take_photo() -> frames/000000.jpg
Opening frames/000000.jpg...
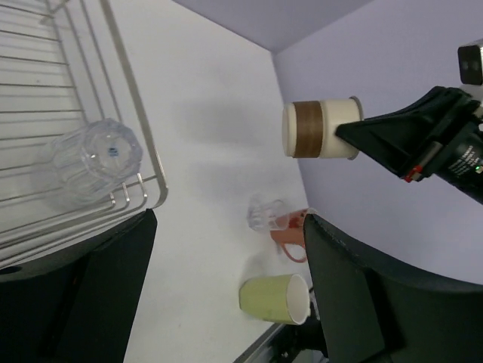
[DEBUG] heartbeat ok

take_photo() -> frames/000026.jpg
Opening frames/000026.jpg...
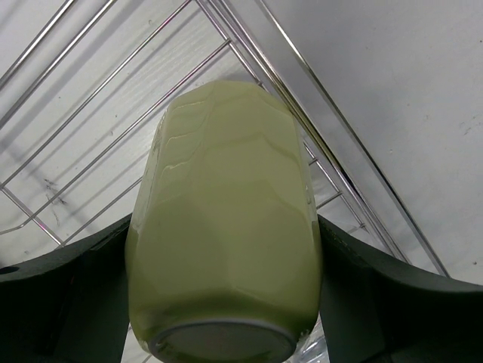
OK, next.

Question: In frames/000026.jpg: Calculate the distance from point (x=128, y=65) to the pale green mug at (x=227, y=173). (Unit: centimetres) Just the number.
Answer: 14.6

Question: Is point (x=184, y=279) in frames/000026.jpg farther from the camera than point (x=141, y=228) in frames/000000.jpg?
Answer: no

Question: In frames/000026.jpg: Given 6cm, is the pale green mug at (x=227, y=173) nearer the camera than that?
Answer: no

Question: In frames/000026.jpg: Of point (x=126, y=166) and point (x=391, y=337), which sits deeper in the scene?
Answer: point (x=126, y=166)

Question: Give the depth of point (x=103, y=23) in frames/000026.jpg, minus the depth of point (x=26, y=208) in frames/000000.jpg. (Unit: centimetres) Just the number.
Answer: -12.8

